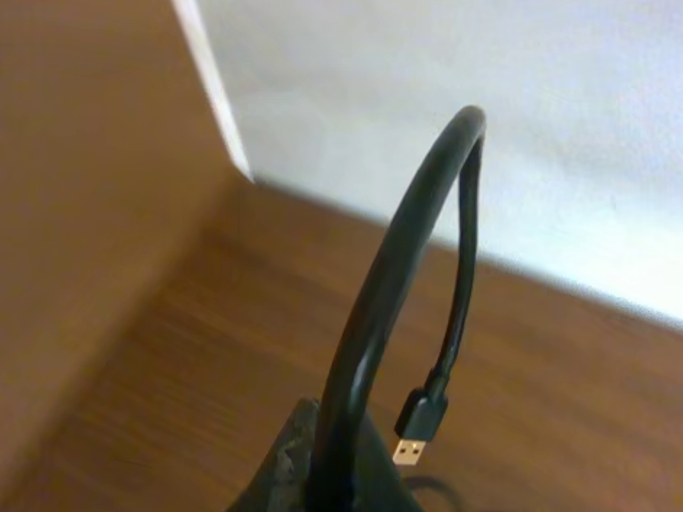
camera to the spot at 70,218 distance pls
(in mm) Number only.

304

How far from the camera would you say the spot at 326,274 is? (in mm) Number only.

405

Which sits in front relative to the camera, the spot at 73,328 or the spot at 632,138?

spot at 632,138

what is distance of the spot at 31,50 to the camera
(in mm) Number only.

245

